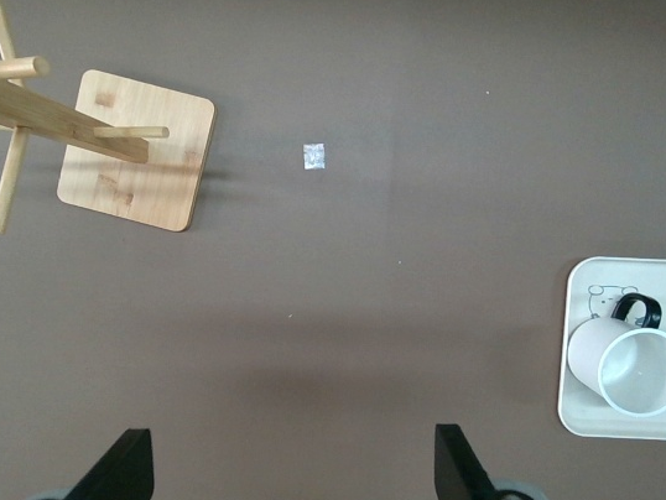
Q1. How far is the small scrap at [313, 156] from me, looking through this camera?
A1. 57.0 cm

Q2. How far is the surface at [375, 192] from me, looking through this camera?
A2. 57.2 cm

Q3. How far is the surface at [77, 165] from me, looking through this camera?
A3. 56.1 cm

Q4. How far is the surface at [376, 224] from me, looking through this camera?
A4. 57.4 cm

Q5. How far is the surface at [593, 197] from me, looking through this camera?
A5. 57.2 cm

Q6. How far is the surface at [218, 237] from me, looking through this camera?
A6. 57.4 cm

